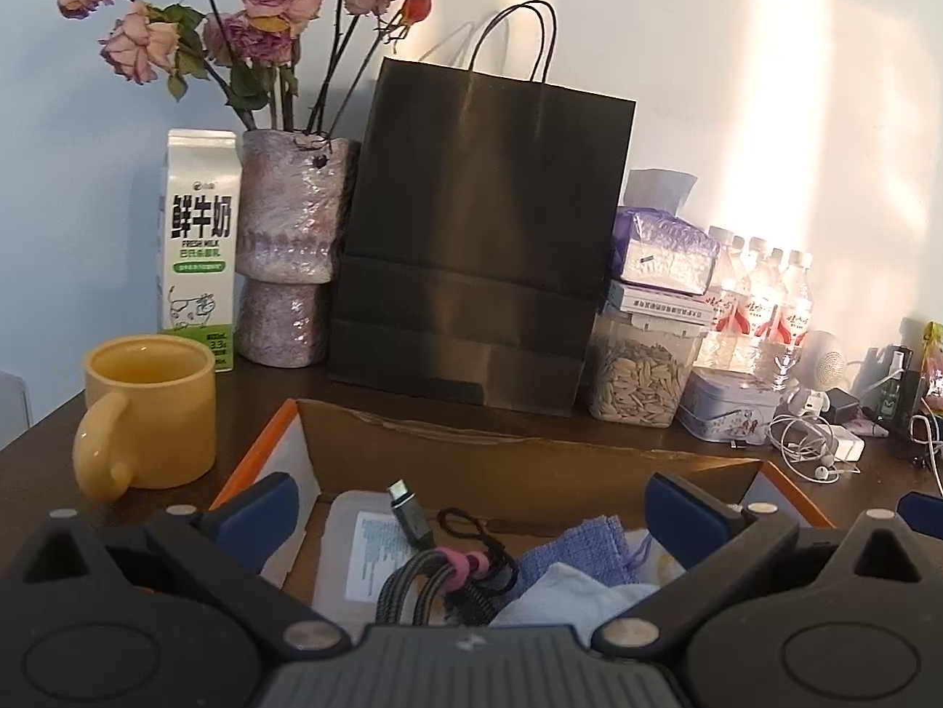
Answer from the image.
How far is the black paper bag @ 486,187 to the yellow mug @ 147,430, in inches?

Just about 14.5 inches.

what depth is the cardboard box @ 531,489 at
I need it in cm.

About 34.1 centimetres.

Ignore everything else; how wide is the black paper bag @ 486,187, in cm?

About 25.4 centimetres, judging by the image.

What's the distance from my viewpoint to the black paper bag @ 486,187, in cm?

Depth: 51.1 centimetres.

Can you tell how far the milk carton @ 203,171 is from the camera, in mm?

Maybe 437 millimetres.

